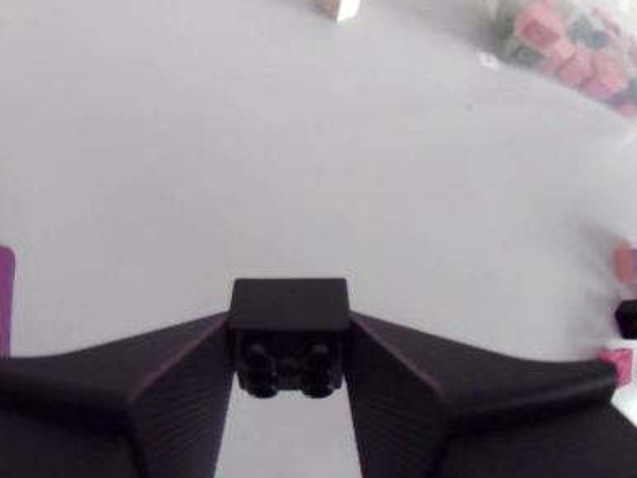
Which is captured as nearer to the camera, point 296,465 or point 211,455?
point 211,455

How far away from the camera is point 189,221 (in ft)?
0.75

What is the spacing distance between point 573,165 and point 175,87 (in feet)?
1.10

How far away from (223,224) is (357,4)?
0.669ft

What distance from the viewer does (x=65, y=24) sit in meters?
0.24

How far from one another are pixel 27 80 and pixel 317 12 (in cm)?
26.0

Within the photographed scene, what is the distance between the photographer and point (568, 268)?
0.835 feet

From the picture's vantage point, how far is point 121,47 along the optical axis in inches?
9.66

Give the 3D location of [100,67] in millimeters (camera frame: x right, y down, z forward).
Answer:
(-173, -137, 241)

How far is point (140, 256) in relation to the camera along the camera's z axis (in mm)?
223

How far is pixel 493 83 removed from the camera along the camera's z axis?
0.27m

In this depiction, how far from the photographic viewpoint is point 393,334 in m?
0.08

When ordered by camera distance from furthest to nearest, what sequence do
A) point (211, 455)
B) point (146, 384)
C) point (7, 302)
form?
point (7, 302) → point (211, 455) → point (146, 384)

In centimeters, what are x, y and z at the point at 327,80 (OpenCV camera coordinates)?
(0.8, -11.5, 25.7)

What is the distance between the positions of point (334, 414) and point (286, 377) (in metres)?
0.14

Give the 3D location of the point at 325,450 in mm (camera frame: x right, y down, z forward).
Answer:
(7, 136, 215)

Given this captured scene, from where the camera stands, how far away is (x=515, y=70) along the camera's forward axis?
0.28 m

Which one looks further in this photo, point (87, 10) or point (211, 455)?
point (87, 10)

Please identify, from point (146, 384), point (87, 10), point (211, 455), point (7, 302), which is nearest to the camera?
point (146, 384)

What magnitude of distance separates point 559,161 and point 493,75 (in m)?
0.09

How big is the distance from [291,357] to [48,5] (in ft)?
1.30

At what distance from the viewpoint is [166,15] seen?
0.25m
